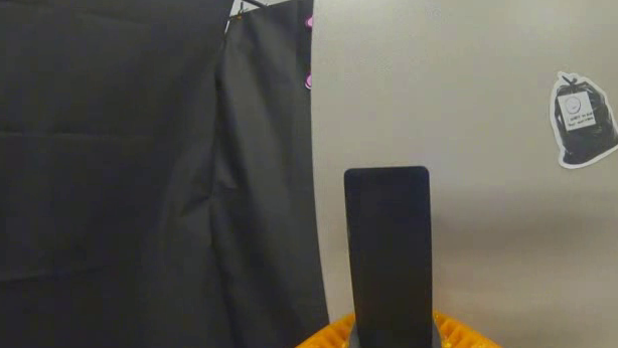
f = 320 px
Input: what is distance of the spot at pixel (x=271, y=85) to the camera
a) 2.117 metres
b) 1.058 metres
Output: b
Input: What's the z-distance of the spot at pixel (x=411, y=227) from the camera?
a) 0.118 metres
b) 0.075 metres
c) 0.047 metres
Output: a
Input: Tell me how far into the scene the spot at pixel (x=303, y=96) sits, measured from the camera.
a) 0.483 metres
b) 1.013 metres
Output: b
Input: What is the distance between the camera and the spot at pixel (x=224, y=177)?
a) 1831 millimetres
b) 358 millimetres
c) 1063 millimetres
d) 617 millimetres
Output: c
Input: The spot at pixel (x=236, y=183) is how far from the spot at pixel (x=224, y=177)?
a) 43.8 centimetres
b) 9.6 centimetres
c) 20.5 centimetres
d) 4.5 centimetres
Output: d
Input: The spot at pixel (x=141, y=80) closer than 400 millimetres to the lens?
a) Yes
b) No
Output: b
